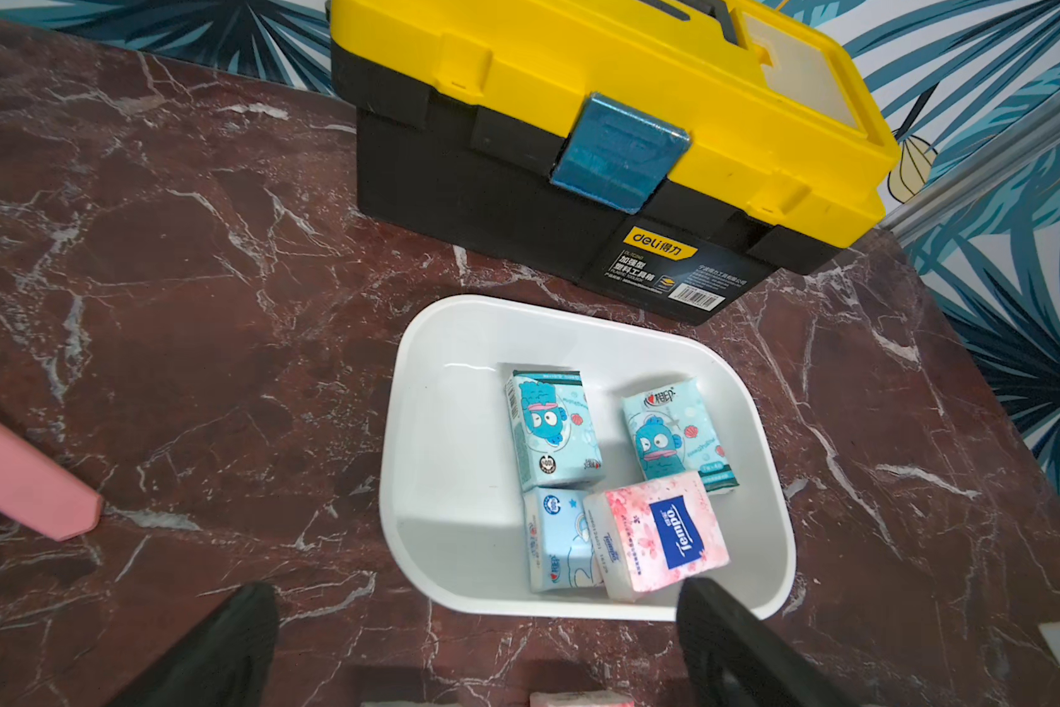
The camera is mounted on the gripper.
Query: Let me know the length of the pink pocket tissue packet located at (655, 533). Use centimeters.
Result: ~7.7 centimeters
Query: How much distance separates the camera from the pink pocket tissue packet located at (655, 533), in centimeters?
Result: ~23.6 centimeters
